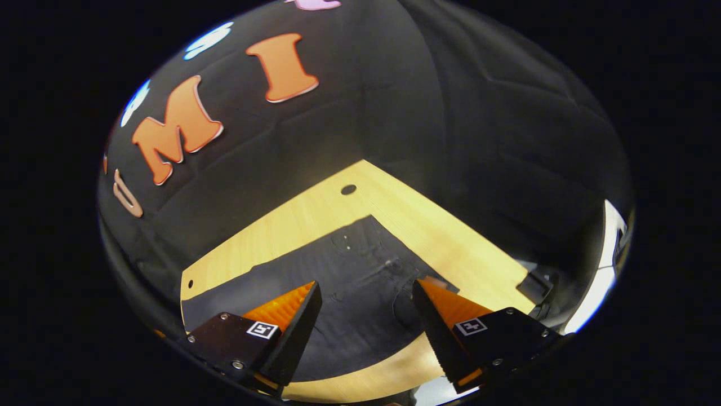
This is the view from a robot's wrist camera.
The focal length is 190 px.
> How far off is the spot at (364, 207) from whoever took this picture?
21.1 inches
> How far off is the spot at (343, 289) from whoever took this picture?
13.3 inches
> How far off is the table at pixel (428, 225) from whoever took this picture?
16.8 inches
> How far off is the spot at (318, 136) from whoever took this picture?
19.9 inches
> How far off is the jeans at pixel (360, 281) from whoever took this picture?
13.5 inches
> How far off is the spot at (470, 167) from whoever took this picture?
27.0 inches
